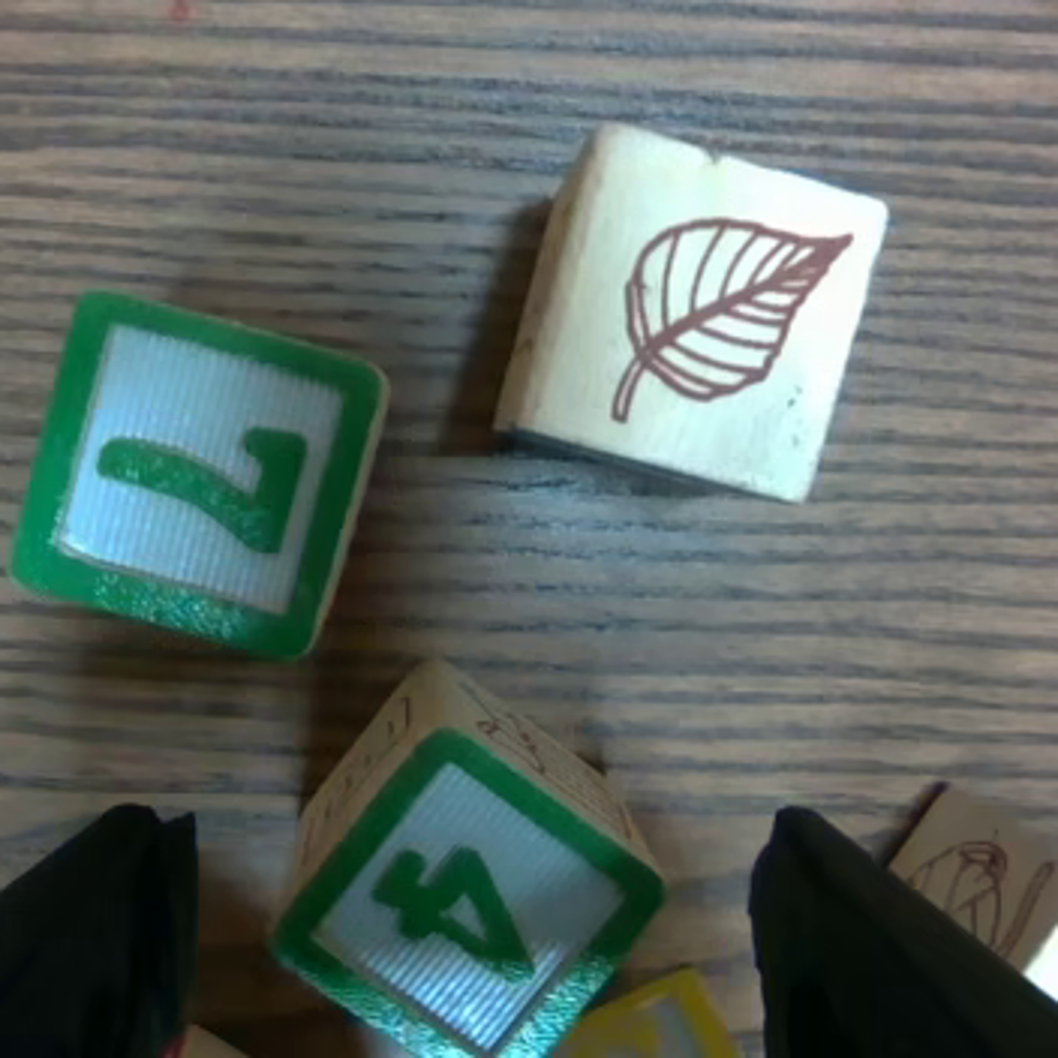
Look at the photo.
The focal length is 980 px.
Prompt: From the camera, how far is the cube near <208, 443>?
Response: 3.6 inches.

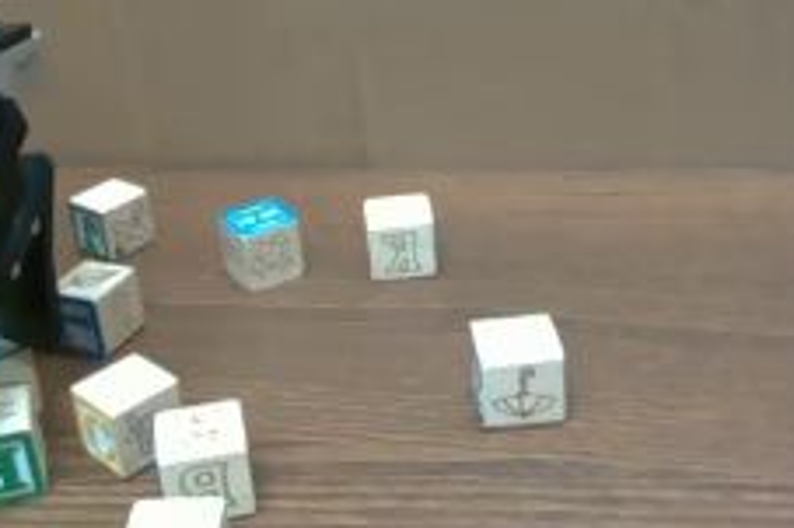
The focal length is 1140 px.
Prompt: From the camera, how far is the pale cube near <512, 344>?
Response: 16.2 inches.

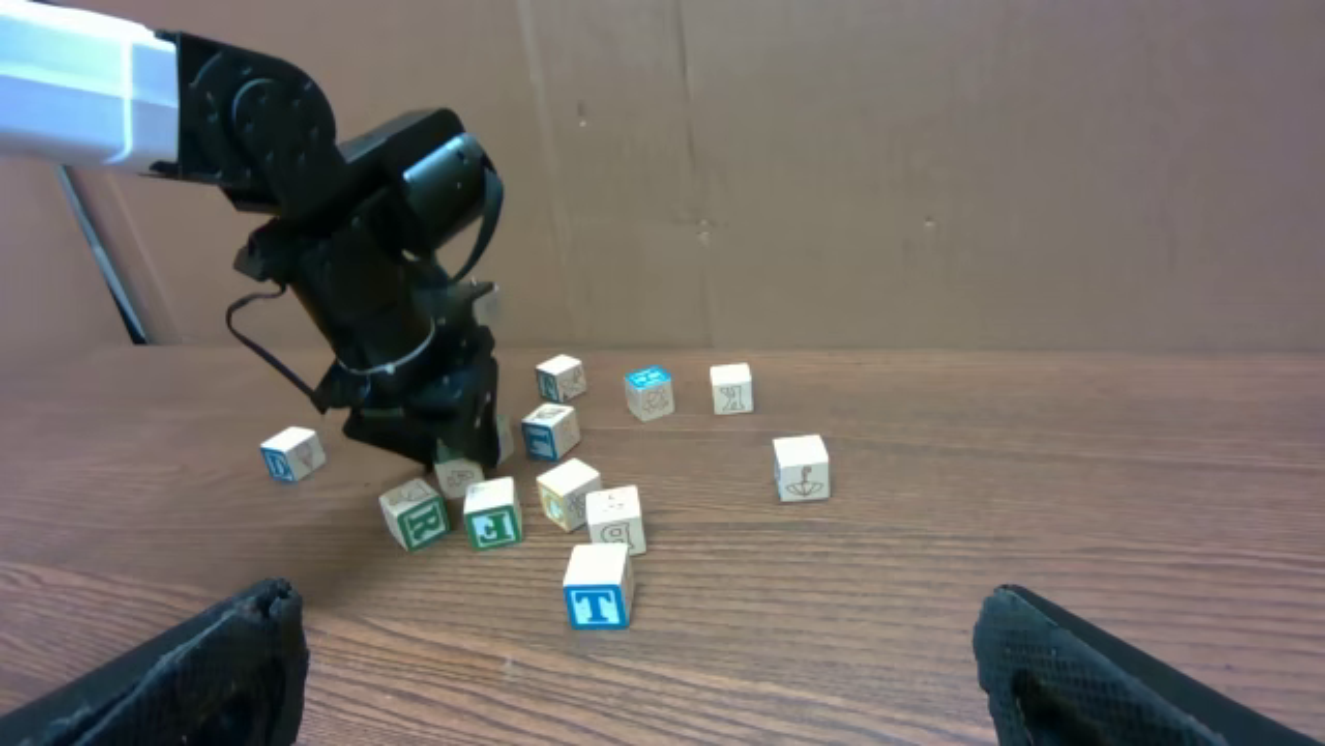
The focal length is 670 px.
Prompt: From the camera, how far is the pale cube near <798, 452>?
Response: 16.2 inches.

